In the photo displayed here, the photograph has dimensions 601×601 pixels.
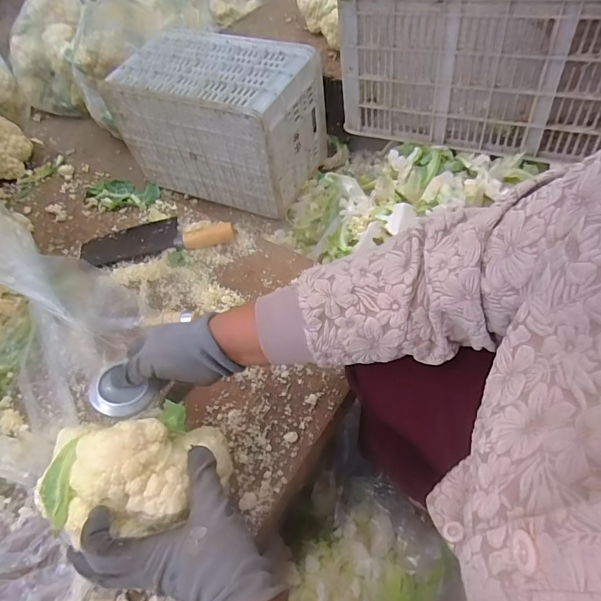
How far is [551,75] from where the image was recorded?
62.5 cm

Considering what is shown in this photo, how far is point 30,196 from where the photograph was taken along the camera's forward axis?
2.595 feet

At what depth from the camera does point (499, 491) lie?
0.684ft

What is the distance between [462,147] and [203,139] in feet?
1.932

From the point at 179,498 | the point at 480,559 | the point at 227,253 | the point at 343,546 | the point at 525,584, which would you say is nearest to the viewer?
the point at 525,584

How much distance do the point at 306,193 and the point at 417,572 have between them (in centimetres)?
90.0

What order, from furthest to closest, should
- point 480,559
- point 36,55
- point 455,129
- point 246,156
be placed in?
point 36,55
point 246,156
point 455,129
point 480,559

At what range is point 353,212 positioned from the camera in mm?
753

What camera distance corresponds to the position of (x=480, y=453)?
0.782 ft

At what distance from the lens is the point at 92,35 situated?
43.38 inches

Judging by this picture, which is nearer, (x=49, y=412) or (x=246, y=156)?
(x=49, y=412)

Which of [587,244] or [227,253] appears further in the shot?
[227,253]

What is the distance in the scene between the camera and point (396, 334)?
337 mm

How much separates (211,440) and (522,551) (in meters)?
0.274

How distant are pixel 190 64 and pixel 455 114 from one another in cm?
63.4

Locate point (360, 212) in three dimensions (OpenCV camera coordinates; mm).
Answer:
(106, -157, 743)

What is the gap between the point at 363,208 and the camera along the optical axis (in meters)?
0.745

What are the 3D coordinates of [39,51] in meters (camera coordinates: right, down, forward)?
(-0.819, -0.781, 1.310)

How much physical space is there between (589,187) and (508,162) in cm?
55.5

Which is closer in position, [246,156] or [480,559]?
[480,559]

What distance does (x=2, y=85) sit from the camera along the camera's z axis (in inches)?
34.99

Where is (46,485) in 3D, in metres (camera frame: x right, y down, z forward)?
(-0.207, 0.151, 0.340)

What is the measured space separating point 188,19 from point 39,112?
2.171ft
